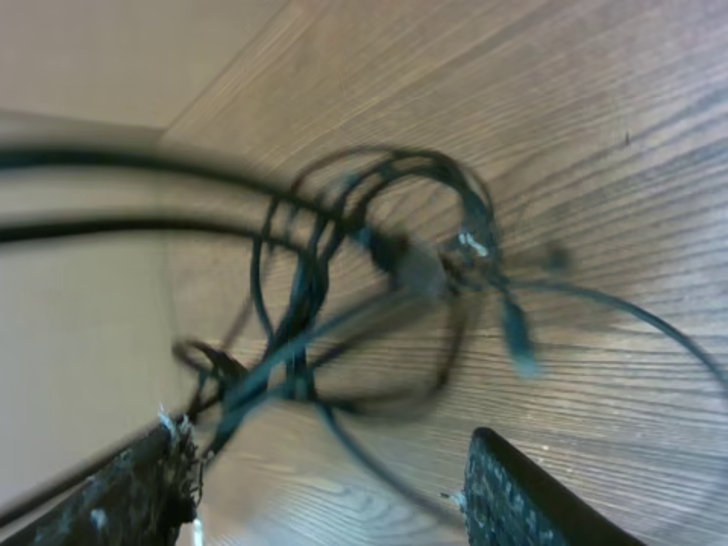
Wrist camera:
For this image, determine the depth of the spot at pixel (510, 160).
356 mm
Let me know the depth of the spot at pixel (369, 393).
490 mm
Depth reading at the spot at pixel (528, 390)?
359 mm
